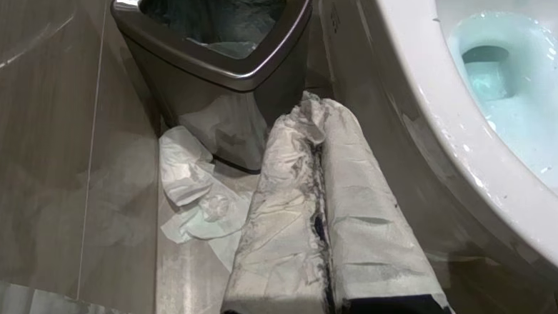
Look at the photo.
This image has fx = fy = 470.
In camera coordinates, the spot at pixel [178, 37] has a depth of 56.1 cm.
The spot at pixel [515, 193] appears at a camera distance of 34.2 cm.
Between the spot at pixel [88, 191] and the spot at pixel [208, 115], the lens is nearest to the spot at pixel [88, 191].
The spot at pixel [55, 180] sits 40.1 cm from the camera.
